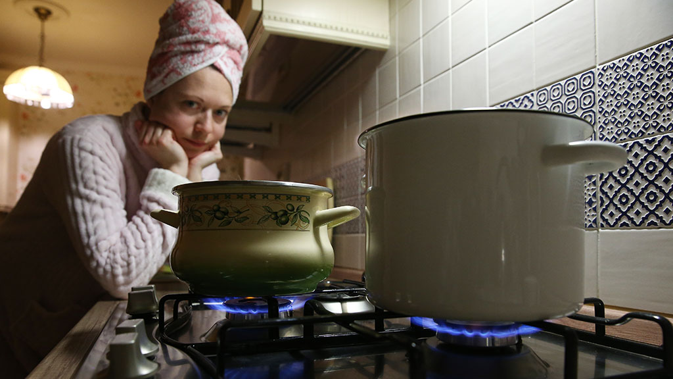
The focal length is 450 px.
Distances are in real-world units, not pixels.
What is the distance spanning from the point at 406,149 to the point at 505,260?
10 cm

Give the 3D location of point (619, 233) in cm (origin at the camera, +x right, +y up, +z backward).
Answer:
(39, -6, -62)

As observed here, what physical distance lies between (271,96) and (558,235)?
1915 mm

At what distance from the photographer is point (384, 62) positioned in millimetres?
1320

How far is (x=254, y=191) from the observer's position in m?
0.44

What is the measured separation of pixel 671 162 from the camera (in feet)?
1.82

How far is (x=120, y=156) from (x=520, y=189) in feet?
3.02

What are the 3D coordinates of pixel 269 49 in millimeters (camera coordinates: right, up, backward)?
(-227, 471, -1525)

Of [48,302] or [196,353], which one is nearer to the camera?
[196,353]

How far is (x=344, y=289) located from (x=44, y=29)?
11.6ft

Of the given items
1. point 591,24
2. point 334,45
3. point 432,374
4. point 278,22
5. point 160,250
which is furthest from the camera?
point 334,45

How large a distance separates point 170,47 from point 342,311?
0.75 m

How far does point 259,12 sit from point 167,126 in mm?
386

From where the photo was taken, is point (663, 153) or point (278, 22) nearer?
point (663, 153)

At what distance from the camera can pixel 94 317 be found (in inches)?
23.9

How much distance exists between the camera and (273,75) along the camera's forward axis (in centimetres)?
192

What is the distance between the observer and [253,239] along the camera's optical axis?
429 millimetres

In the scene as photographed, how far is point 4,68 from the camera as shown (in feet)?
12.5

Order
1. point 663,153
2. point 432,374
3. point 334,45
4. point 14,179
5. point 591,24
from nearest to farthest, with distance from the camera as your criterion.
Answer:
point 432,374 → point 663,153 → point 591,24 → point 334,45 → point 14,179

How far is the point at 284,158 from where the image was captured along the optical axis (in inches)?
90.7

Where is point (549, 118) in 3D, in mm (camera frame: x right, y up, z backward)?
(147, 49, -311)

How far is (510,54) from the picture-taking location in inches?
32.6

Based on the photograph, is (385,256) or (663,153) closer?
(385,256)
